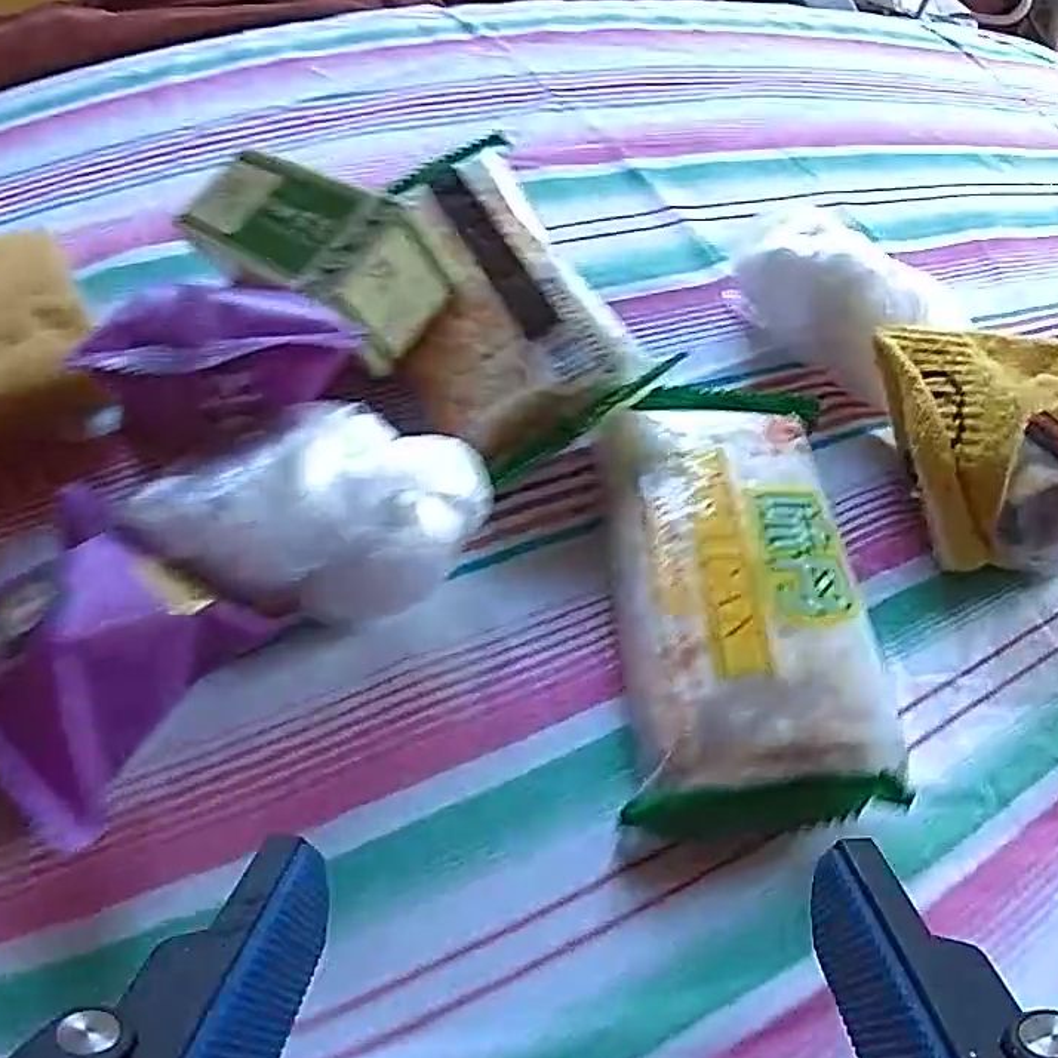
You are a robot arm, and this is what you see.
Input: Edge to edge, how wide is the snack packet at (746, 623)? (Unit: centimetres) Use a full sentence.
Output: The snack packet at (746, 623) is approximately 5.0cm in width.
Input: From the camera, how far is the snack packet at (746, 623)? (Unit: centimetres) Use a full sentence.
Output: Relative to the camera, the snack packet at (746, 623) sits at a depth of 17.2cm.
